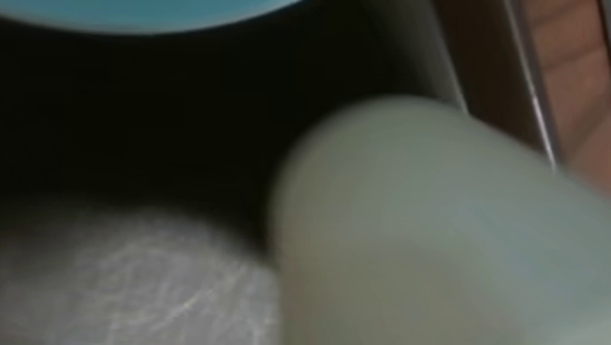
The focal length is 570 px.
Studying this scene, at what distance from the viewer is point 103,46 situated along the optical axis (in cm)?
11.9

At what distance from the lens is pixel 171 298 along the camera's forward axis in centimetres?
13.6

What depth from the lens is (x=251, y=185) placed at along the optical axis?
137mm

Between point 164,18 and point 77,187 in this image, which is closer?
point 164,18

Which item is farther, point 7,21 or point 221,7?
point 7,21

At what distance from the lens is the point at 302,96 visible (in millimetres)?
137

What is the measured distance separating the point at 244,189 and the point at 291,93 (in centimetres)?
2.6

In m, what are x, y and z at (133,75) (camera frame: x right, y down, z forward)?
(-0.037, -0.021, 0.122)

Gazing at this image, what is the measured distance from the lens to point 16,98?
0.12 metres

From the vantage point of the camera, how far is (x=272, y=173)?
0.14 meters

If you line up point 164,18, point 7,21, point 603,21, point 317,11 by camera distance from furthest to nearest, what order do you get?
point 603,21
point 317,11
point 7,21
point 164,18

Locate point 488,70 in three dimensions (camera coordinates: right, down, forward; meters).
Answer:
(0.049, -0.027, 0.152)

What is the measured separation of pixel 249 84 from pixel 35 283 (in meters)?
0.07

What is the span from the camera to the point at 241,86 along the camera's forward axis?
0.428ft

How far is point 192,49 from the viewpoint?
0.12 m

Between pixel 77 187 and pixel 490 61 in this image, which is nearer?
pixel 77 187

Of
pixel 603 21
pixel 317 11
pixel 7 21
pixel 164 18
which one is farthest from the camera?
pixel 603 21

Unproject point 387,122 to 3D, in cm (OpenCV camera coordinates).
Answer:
(2.0, -1.2, 14.1)

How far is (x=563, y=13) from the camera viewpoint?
0.518 feet

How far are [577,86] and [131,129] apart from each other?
126 millimetres

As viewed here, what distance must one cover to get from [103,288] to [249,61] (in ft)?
0.20

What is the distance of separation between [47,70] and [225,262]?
5.9 cm

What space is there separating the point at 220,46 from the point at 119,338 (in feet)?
0.24
